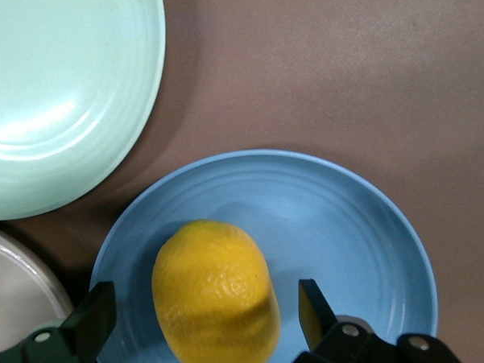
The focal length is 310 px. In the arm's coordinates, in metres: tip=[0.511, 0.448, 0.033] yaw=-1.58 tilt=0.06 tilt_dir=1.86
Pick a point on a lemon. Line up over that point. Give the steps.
Lemon: at (214, 292)
Where the gripper would land: (207, 284)
Error right in the picture: about 0.007 m
Error up in the picture: about 0.012 m, ignoring height (the point only appears below the landing spot because of the viewpoint)
Picture right, in the arm's axes = (cos(yaw), sin(yaw)) = (cos(-1.58), sin(-1.58)) = (-0.009, -1.000)
Picture up, in the arm's axes = (-sin(yaw), cos(yaw)) = (1.000, -0.009)
Move = error right * picture right + error up * picture up = 0.007 * (-0.009, -1.000) + 0.012 * (1.000, -0.009) = (0.012, -0.007) m
Target = tip + move = (0.511, 0.448) + (0.012, -0.007) = (0.523, 0.441) m
Length of the move = sqrt(0.012^2 + (-0.007)^2) = 0.014 m
Lined up already (within 0.02 m)? 0.014 < 0.02, so yes
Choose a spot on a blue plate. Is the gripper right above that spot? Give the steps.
Blue plate: at (347, 217)
Where the gripper would land: (207, 284)
Error right in the picture: about 0.078 m
Error up in the picture: about 0.031 m
Picture right, in the arm's axes = (cos(yaw), sin(yaw)) = (cos(-1.58), sin(-1.58)) = (-0.009, -1.000)
Picture up, in the arm's axes = (-sin(yaw), cos(yaw)) = (1.000, -0.009)
Move = error right * picture right + error up * picture up = 0.078 * (-0.009, -1.000) + 0.031 * (1.000, -0.009) = (0.030, -0.078) m
Target = tip + move = (0.511, 0.448) + (0.030, -0.078) = (0.541, 0.370) m
Length of the move = sqrt(0.030^2 + (-0.078)^2) = 0.084 m
Lined up (within 0.02 m)? 0.084 >= 0.02, so no
